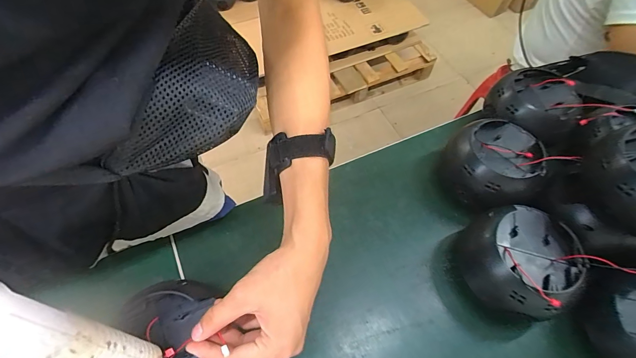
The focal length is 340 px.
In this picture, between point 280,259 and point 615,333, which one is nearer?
point 280,259

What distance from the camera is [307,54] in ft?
1.028

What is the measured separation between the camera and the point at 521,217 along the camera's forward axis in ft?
1.319

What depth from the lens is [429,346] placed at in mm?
398

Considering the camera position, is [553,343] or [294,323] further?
[553,343]

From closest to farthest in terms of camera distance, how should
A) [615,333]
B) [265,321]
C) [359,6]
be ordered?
[265,321] < [615,333] < [359,6]

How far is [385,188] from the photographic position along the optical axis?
0.508 meters

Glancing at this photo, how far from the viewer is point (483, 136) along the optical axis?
1.531 feet

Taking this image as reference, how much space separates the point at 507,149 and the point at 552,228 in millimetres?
112

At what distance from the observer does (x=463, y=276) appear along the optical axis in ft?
1.375

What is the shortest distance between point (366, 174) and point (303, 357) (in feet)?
0.886

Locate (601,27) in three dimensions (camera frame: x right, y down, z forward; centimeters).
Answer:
(57.3, -30.6, 68.1)

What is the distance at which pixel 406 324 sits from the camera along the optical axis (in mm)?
412

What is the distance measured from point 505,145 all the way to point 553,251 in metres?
0.153

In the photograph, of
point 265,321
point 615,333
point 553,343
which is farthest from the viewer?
point 553,343

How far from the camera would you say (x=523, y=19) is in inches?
35.75

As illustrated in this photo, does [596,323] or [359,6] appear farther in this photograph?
[359,6]

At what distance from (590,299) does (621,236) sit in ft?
0.271

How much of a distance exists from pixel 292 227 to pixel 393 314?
8.24 inches

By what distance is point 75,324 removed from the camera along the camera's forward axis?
233mm

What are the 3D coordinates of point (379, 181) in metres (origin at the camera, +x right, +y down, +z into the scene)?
(0.094, 0.004, 0.514)

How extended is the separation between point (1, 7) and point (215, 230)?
1.119 ft

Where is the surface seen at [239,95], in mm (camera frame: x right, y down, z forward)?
(-67, -72, 290)
